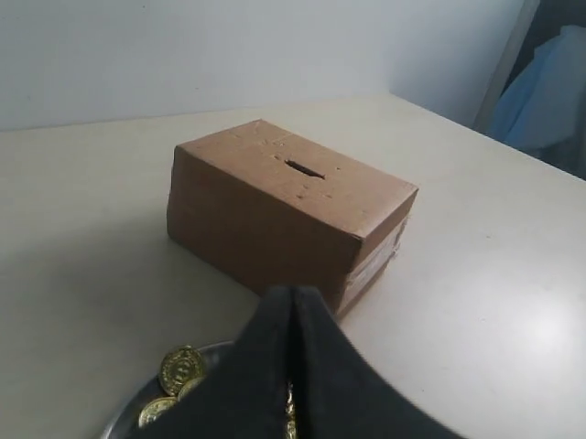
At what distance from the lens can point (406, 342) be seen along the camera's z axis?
400 mm

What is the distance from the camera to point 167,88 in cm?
71.0

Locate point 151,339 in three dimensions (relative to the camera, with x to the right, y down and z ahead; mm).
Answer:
(-108, 109, 352)

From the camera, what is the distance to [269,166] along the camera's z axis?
1.349ft

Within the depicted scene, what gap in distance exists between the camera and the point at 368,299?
0.439m

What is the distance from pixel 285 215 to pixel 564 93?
5.336ft

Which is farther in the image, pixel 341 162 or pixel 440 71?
pixel 440 71

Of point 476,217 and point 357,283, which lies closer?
point 357,283

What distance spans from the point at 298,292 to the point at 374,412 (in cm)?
4.8

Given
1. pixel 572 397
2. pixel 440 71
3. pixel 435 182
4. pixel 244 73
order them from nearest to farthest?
pixel 572 397 → pixel 435 182 → pixel 244 73 → pixel 440 71

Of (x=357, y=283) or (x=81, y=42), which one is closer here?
(x=357, y=283)

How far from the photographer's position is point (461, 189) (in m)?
0.694

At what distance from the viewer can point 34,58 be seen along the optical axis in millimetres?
569

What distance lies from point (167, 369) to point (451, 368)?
234 millimetres

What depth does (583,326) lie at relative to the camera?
1.523 ft

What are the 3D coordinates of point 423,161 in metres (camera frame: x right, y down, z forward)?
(0.225, -0.064, 0.768)

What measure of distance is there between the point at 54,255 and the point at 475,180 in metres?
0.612

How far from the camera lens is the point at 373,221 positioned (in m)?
0.360

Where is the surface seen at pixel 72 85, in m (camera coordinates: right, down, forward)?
(-0.296, -0.154, 0.616)

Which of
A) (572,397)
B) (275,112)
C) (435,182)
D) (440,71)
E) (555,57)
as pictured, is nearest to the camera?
(572,397)

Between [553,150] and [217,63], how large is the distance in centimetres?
147.5

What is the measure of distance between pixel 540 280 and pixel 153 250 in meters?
0.431

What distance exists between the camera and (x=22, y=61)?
563 mm
